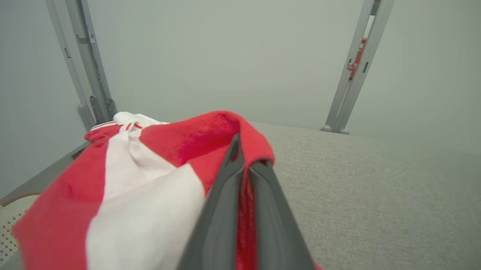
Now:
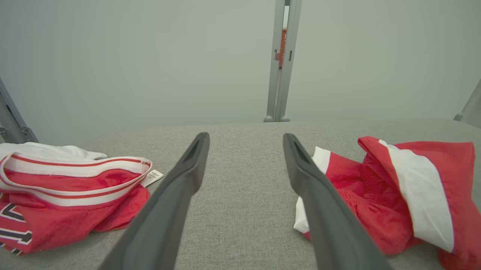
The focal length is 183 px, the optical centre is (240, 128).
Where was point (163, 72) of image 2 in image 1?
[233, 68]
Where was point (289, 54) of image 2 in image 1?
[364, 65]
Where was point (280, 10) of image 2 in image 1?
[364, 19]
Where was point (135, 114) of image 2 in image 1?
[199, 103]
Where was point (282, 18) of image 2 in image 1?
[364, 28]
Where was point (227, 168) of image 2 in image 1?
[304, 171]
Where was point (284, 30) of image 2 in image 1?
[363, 41]
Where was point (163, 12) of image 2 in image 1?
[246, 12]
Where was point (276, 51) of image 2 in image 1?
[351, 60]
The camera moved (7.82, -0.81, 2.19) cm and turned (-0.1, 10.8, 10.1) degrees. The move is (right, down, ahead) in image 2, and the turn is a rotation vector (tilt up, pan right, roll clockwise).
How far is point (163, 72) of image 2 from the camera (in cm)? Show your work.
Same point in image 1: (233, 68)
Lens distortion: small
With the camera's turn undone = (233, 68) rotated by (0.1, -10.8, -10.1) degrees = (187, 71)
Parallax in x = 187 - 163 = 24 px
Pixels from centre = 187 - 240 = -53 px
Depth = (focal length × move right - pixels from centre × move ahead) / parallax = (183 × 7.82 - (-53) × 2.19) / 24 = (1431.06 - (-116.07)) / 24 = 1547.13 / 24 = 64.5 cm
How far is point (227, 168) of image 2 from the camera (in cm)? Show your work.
Same point in image 1: (304, 171)
Lens distortion: small
With the camera's turn undone = (304, 171) rotated by (0.1, -10.8, -10.1) degrees = (273, 160)
Parallax in x = 273 - 227 = 46 px
Pixels from centre = 273 - 240 = 33 px
Depth = (focal length × move right - pixels from centre × move ahead) / parallax = (183 × 7.82 - 33 × 2.19) / 46 = (1431.06 - 72.27) / 46 = 1358.79 / 46 = 29.5 cm
